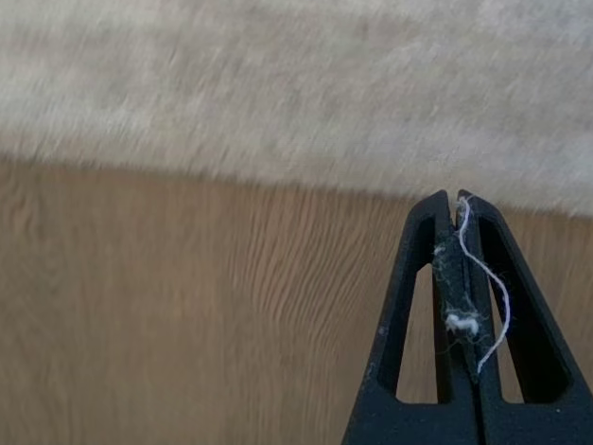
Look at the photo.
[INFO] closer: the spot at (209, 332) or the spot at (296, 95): The spot at (296, 95)
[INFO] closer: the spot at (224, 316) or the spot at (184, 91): The spot at (184, 91)
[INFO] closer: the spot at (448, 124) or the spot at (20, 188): The spot at (448, 124)
